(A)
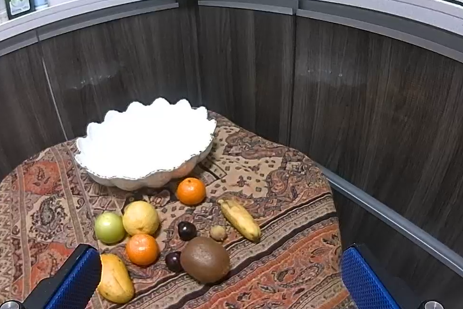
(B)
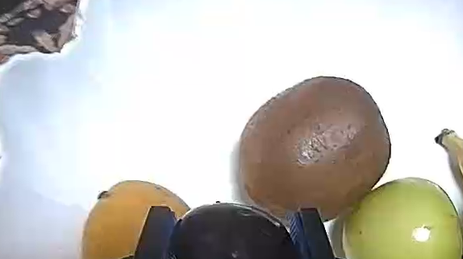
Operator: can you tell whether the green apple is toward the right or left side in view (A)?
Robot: Left.
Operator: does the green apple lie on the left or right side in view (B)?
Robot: Right.
